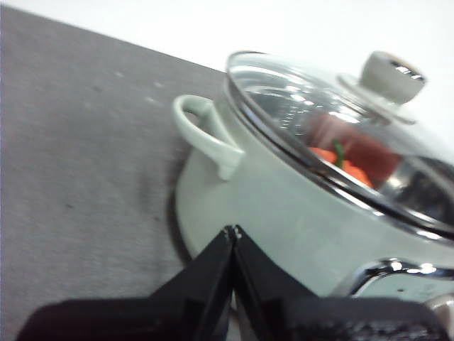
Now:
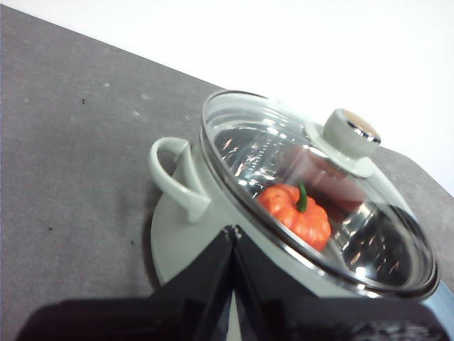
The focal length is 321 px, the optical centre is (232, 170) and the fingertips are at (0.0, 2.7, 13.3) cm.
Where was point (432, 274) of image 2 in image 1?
out of view
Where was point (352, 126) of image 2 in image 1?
[396, 64]
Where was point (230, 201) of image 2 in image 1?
[268, 149]
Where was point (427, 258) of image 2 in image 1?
out of view
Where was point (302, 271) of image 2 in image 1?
[357, 213]
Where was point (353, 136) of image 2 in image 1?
[397, 75]
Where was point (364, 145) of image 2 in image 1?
[410, 85]
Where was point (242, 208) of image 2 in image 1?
[283, 155]
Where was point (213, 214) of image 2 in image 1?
[249, 168]
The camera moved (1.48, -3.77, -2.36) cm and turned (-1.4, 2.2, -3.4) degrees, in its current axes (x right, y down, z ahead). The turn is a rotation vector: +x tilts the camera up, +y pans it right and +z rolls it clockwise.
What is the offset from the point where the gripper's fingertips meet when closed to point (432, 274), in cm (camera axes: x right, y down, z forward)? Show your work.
Match in image 1: out of view, so can't triangulate
Depth by eye ~ 25.3 cm
Right of the camera ~ 15.6 cm
Down from the camera ~ 8.1 cm
From the fingertips = (right, down, depth) - fingertips = (15.6, 8.1, 25.3) - (0.0, 2.7, 13.3) = (15.6, 5.4, 12.0) cm
Between the fingers? no
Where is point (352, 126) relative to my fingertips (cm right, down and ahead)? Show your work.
Match in image 1: (396, 64)
Lens distortion: small
With the camera's turn undone = (396, 64) rotated by (1.4, -2.2, 3.4) degrees = (388, 67)
Parallax in y = 67 - 126 = -59 px
Pixels from centre = 67 - 170 = -103 px
Depth = (focal length * move down - pixels from centre * move ahead) / parallax = (321 * (-3.77) - (-103) * (-2.36)) / (-59) = (-1210.17 - 243.08) / (-59) = -1453.25 / (-59) = 24.6 cm
Right of the camera = (x - centre x) * depth / focal length = (352 - 232) * 24.6 / 321 = 9.2 cm
Down from the camera = (y - centre y) * depth / focal length = (126 - 170) * 24.6 / 321 = -3.4 cm
From the fingertips = (right, down, depth) - fingertips = (9.2, -3.4, 24.6) - (0.0, 2.7, 13.3) = (9.2, -6.1, 11.3) cm
Between the fingers? no
